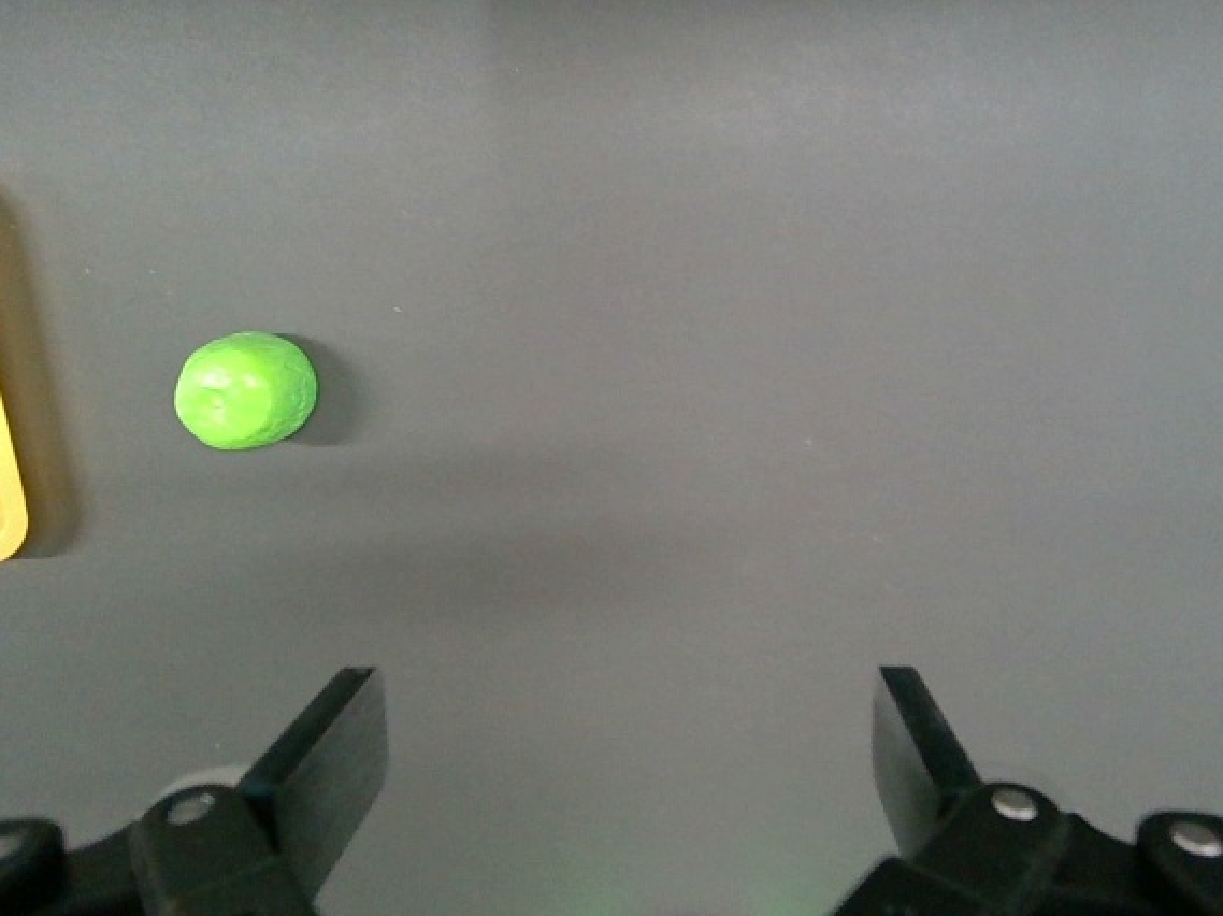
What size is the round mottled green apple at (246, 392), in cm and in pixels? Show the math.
Physical span ≈ 7.4 cm
Edge pixels: (246, 332), (246, 448)
Apparent span = 448 − 332 = 116 px
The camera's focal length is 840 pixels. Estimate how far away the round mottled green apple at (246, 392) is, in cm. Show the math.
Distance = focal length × physical span / apparent span = 840 × 7.4 / 116 = 53.6 cm
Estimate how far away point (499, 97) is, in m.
0.526
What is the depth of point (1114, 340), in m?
0.558
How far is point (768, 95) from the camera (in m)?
0.525
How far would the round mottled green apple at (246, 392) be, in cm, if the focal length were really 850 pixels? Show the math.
Distance = focal length × physical span / apparent span = 850 × 7.4 / 116 = 54.2 cm
